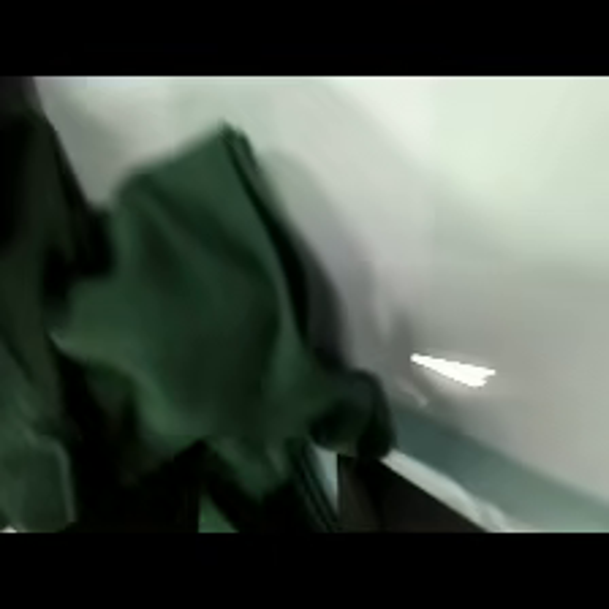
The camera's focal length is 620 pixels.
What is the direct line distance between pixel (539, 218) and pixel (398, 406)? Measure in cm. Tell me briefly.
In the real scene, pixel (539, 218) and pixel (398, 406) are separated by 6 centimeters, point to point.

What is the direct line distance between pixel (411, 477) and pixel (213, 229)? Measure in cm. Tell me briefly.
In the real scene, pixel (411, 477) and pixel (213, 229) are separated by 8 centimeters, point to point.

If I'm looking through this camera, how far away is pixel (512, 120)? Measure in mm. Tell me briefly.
Relative to the camera, pixel (512, 120) sits at a depth of 99 millimeters.

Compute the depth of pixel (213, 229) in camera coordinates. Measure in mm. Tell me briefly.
The depth of pixel (213, 229) is 159 millimeters.

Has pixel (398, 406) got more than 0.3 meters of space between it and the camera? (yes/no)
No.

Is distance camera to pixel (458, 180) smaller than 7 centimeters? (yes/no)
No.

